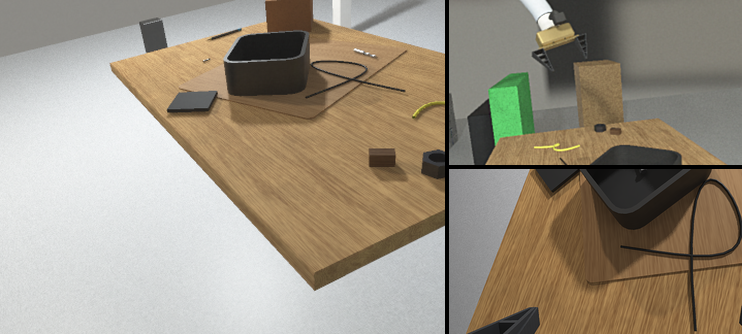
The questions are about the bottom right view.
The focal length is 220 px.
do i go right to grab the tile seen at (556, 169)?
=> no
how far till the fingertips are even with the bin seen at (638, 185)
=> 33.3 cm.
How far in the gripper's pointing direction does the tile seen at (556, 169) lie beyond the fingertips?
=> Estimated 39.2 cm.
